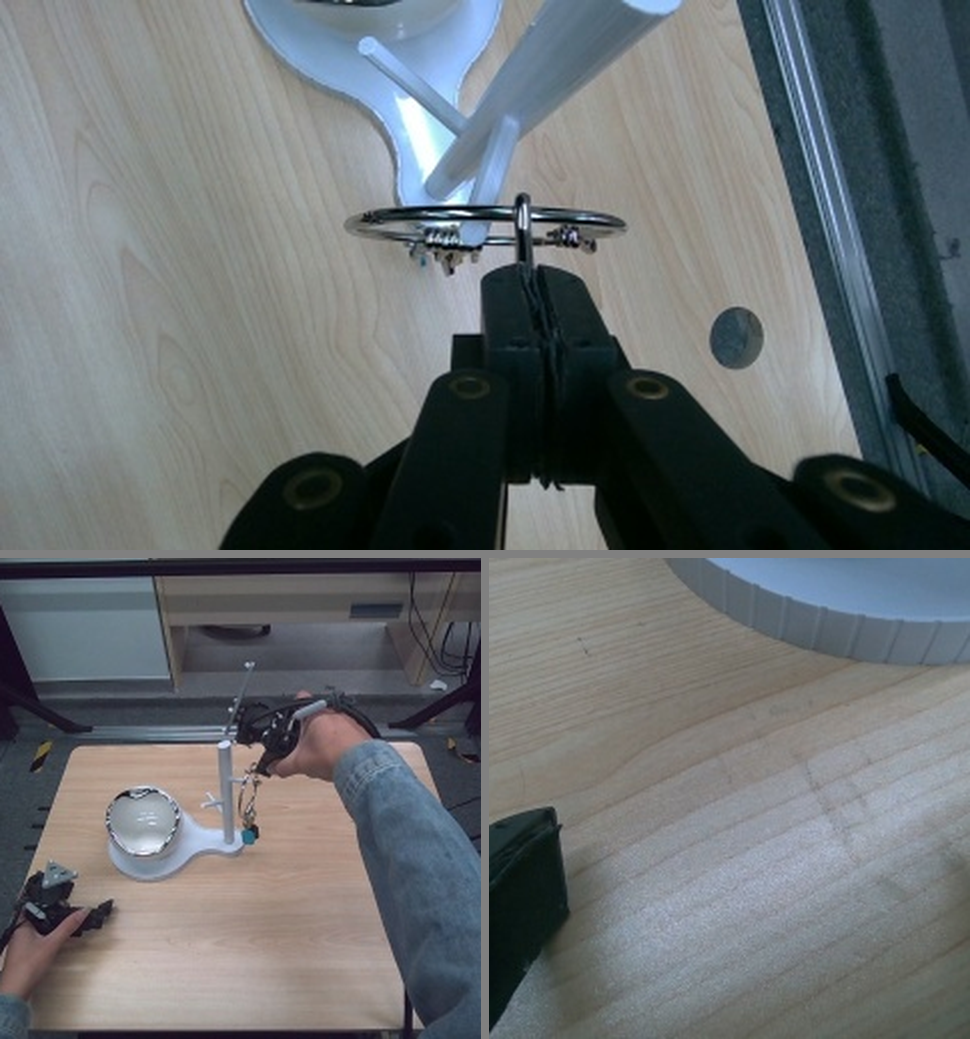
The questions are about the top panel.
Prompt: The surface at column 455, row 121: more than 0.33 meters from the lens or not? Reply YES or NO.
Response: NO

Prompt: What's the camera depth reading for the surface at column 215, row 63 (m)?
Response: 0.304 meters

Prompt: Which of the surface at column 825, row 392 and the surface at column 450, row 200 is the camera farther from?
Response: the surface at column 825, row 392

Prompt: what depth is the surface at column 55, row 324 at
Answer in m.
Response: 0.286 meters

